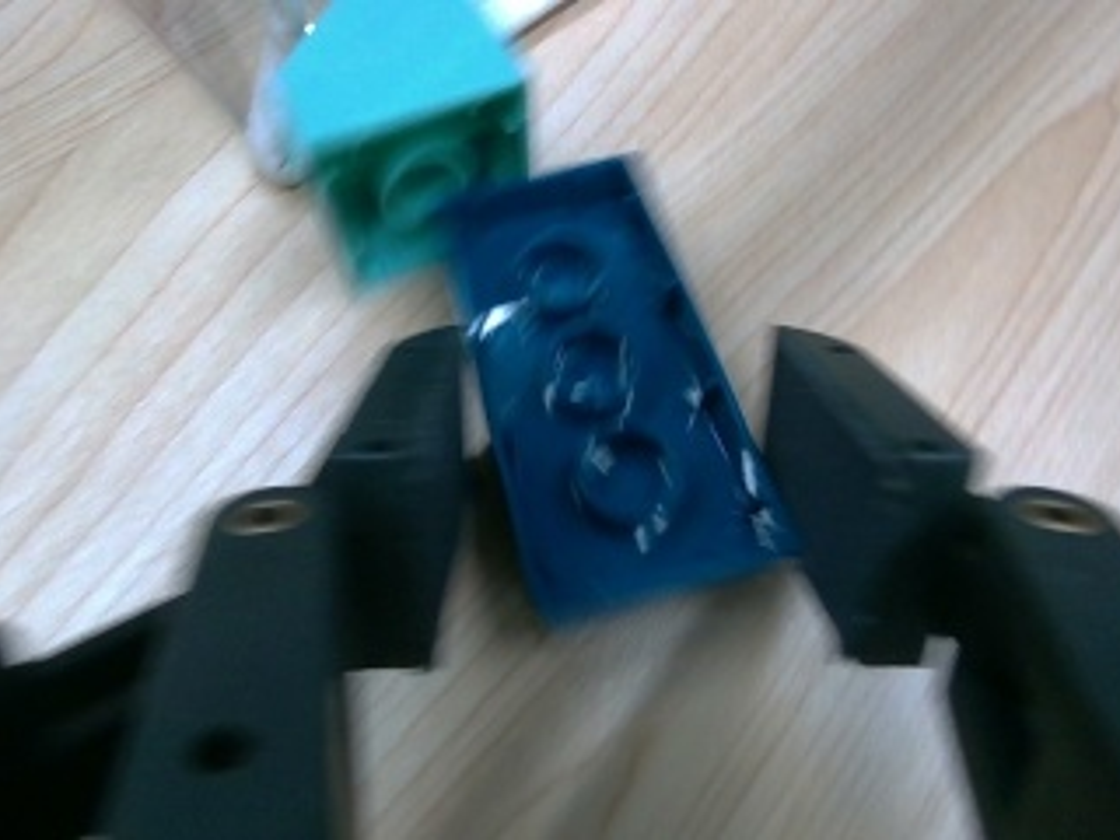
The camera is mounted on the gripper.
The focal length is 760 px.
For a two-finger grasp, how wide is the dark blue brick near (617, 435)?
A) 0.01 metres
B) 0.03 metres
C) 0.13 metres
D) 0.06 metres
B
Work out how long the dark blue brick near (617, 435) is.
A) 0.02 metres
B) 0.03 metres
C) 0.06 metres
C
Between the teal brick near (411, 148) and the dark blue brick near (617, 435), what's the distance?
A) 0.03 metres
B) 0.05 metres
B
